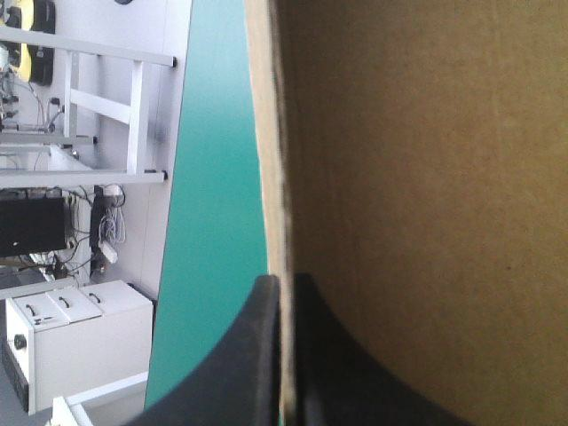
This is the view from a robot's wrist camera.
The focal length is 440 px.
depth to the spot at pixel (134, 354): 1.94 m
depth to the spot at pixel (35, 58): 2.72 m
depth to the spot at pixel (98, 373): 1.85 m
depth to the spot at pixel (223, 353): 0.08 m
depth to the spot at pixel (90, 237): 2.29 m
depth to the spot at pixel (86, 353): 1.80 m
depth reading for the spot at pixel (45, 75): 2.78 m
